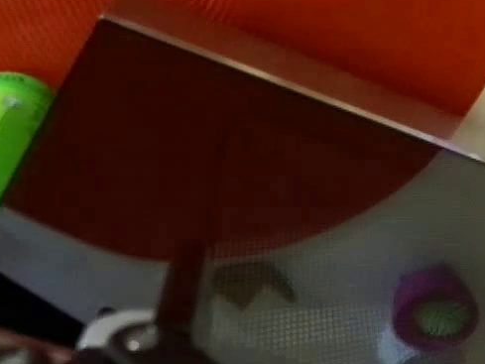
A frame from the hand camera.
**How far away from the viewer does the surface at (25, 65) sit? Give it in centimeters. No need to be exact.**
44 cm

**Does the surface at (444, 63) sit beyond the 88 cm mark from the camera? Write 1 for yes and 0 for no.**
0

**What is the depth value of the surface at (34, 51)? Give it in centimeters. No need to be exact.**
43 cm

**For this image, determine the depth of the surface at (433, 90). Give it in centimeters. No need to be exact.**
43 cm

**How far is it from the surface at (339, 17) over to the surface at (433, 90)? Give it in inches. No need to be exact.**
3 in

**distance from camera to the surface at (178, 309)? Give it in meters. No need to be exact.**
0.13 m

